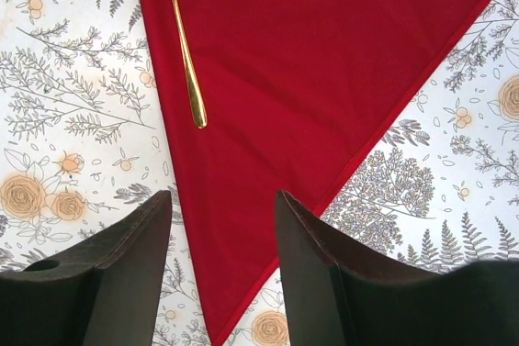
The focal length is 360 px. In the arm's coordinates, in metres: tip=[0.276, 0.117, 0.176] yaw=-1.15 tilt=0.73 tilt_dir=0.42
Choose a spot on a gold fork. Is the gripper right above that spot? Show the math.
Gold fork: at (197, 105)
Spot straight below the gripper: (224, 149)
Offset right in the picture ≈ -0.023 m
Offset up in the picture ≈ 0.038 m
Picture right, in the arm's axes = (cos(yaw), sin(yaw)) = (cos(-1.15), sin(-1.15)) = (0.408, -0.913)
Picture up, in the arm's axes = (-sin(yaw), cos(yaw)) = (0.913, 0.408)
Move = offset right × picture right + offset up × picture up = -0.023 × (0.408, -0.913) + 0.038 × (0.913, 0.408) = (0.025, 0.037) m
Goal = tip + move = (0.276, 0.117) + (0.025, 0.037) = (0.301, 0.154) m
Length of the move = √(0.025² + 0.037²) = 0.045 m
Lined up (within 0.02 m)? 0.045 ≥ 0.02, so no
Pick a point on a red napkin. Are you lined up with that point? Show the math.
Red napkin: at (318, 27)
Spot straight below the gripper: (224, 149)
Offset right in the picture ≈ 0.076 m
Offset up in the picture ≈ 0.101 m
Picture right, in the arm's axes = (cos(yaw), sin(yaw)) = (cos(-1.15), sin(-1.15)) = (0.408, -0.913)
Picture up, in the arm's axes = (-sin(yaw), cos(yaw)) = (0.913, 0.408)
Move = offset right × picture right + offset up × picture up = 0.076 × (0.408, -0.913) + 0.101 × (0.913, 0.408) = (0.123, -0.028) m
Goal = tip + move = (0.276, 0.117) + (0.123, -0.028) = (0.399, 0.089) m
Length of the move = √(0.123² + (-0.028)²) = 0.126 m
Lined up (within 0.02 m)? 0.126 ≥ 0.02, so no
